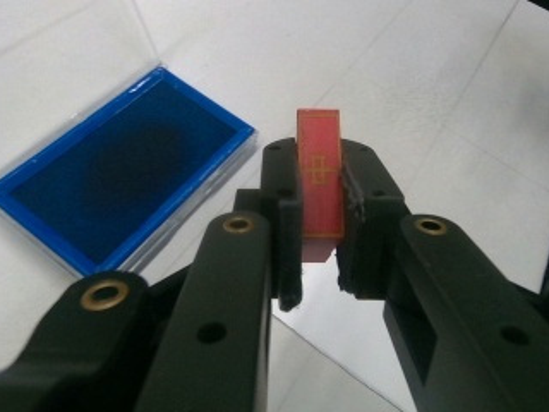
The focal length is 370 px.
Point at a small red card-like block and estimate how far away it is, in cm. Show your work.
Location: (319, 182)
Opposite edges: (318, 108), (322, 261)
Size in pixels = sqrt((322 - 318)^2 + (261 - 108)^2) = 153 px
Actual size: about 4.5 cm
Depth = focal length * actual size / size in pixels = 370 * 4.5 / 153 = 10.9 cm
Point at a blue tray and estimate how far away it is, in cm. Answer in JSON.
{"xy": [120, 179], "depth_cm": 21.5}
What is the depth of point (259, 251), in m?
0.071
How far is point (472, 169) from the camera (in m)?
0.286
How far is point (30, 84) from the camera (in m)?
0.251
